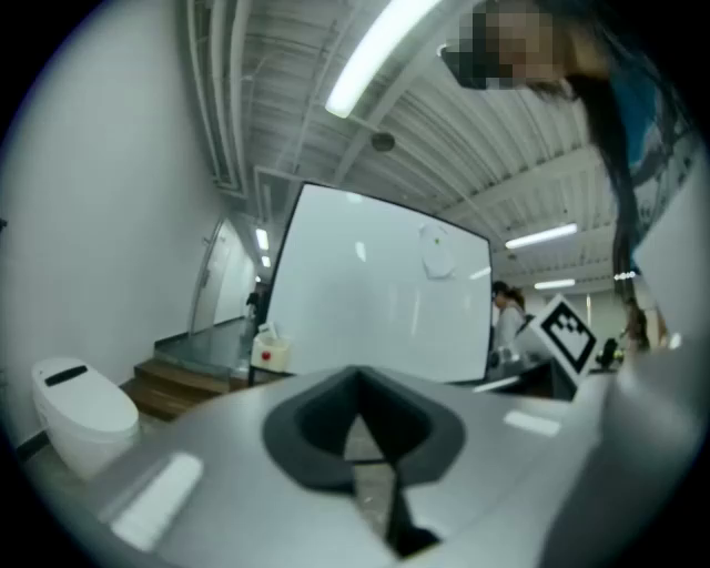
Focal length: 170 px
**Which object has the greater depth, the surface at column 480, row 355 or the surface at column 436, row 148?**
The surface at column 436, row 148.

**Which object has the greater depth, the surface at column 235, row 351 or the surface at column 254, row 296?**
The surface at column 254, row 296.

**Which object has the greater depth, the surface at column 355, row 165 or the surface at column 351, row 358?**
The surface at column 355, row 165.

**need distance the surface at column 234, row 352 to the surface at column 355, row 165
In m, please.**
3.24 meters.

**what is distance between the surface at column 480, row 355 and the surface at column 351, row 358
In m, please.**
0.79 meters.

